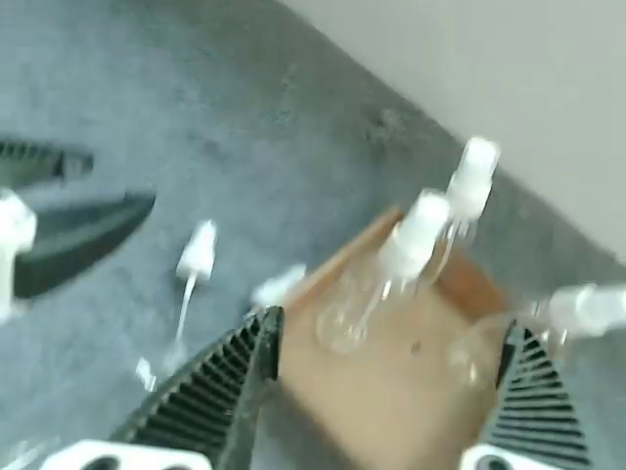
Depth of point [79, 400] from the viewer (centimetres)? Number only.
25.5
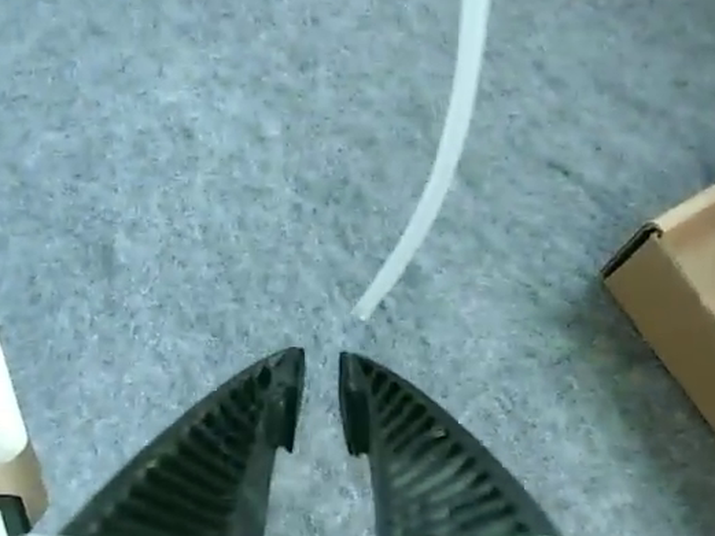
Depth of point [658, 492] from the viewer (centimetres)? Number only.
20.3
